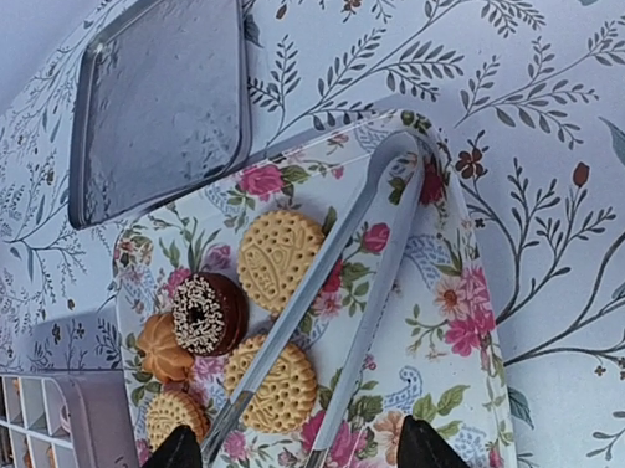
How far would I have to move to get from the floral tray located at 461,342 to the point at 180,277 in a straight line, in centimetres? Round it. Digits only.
16
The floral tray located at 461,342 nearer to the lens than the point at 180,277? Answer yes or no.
Yes
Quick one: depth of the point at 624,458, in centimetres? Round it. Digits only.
12
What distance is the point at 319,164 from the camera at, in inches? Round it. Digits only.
8
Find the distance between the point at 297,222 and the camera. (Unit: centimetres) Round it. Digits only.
19
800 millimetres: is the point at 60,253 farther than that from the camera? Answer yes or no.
No
